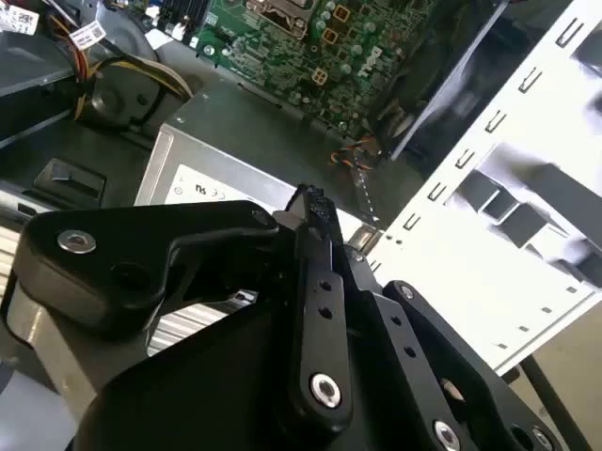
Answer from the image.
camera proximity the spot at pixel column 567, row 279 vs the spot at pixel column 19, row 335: the spot at pixel column 19, row 335
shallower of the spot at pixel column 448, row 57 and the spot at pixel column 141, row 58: the spot at pixel column 448, row 57
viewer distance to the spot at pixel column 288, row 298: 9.0 centimetres
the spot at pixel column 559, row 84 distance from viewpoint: 33.0 centimetres
